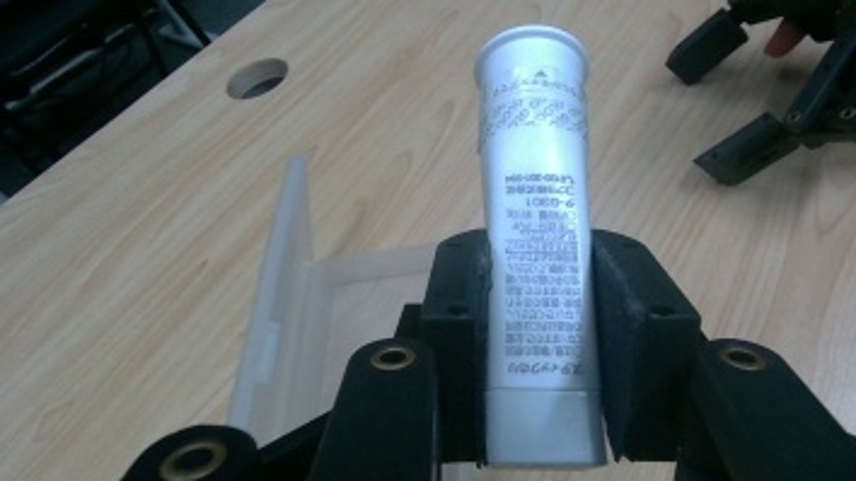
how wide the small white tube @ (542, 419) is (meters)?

0.018 meters

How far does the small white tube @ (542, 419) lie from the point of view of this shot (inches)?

3.3 inches

